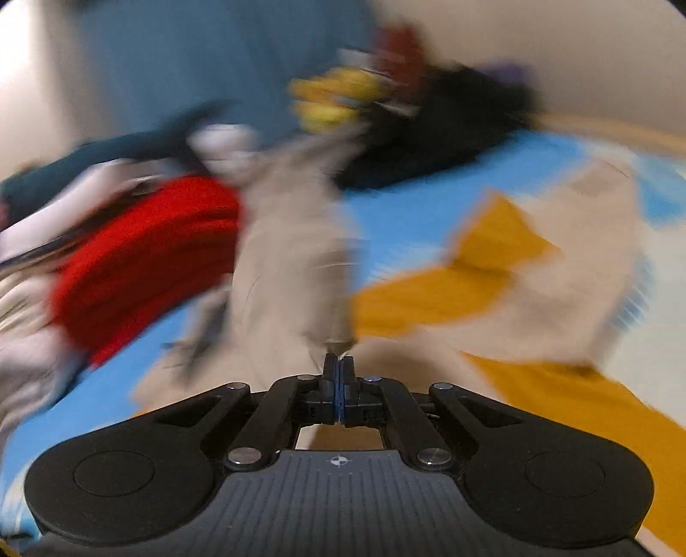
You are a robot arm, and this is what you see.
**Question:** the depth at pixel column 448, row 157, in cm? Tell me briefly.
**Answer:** Roughly 67.0 centimeters.

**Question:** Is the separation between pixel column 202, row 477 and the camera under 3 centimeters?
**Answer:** No

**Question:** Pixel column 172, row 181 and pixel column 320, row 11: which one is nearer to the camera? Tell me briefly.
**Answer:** I'd say pixel column 172, row 181.

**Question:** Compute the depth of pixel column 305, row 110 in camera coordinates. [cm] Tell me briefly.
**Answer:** The camera is 118.6 centimeters from pixel column 305, row 110.

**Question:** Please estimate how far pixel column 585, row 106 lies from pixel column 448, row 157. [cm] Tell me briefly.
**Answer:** That's roughly 72.4 centimeters.

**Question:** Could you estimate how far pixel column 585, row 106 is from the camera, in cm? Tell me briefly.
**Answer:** 76.0 centimeters from the camera.

